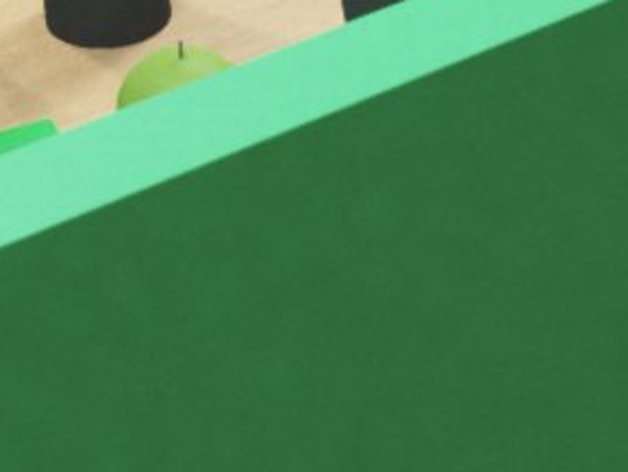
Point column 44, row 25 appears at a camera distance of 98.7 cm.
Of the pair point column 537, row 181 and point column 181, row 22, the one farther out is point column 181, row 22.
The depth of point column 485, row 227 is 29.5 cm.
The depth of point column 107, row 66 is 94.9 cm.
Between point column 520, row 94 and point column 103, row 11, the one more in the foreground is point column 520, row 94.
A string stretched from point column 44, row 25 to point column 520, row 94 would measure 73.8 cm.
